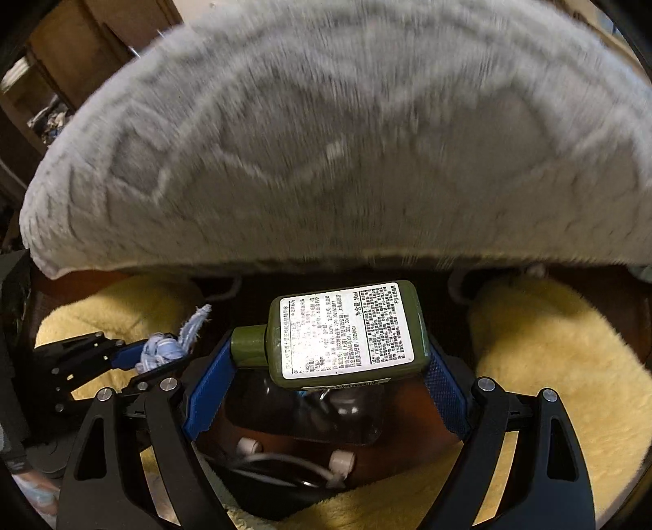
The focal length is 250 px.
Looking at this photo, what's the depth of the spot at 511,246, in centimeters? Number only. 14.5
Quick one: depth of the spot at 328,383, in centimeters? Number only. 8.8
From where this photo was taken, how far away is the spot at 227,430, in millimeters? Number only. 450
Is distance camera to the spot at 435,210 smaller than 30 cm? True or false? True.
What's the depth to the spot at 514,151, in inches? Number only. 3.1
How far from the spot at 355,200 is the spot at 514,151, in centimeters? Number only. 8.5
